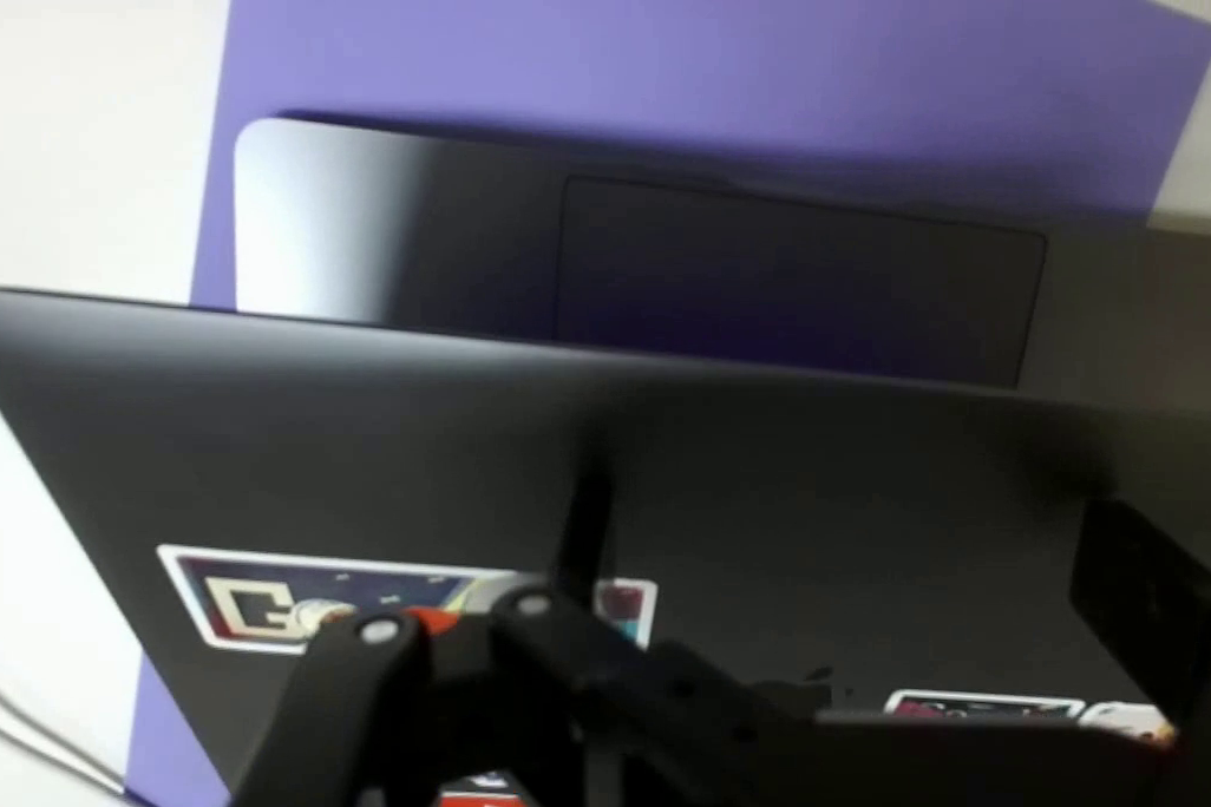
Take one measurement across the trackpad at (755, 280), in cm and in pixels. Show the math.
Physical span ≈ 13.7 cm
Edge pixels: (559, 258), (1030, 312)
Apparent span = √((1030 - 559)² + (312 - 258)²) = 474 px
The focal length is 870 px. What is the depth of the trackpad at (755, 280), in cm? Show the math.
Distance from the camera = focal length · physical span / apparent span = 870 · 13.7 / 474 = 25.1 cm
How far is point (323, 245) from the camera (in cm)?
23.2
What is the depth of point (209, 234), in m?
0.23
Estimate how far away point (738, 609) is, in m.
0.17
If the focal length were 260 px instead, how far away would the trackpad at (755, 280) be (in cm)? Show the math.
Distance from the camera = focal length · physical span / apparent span = 260 · 13.7 / 474 = 7.5 cm
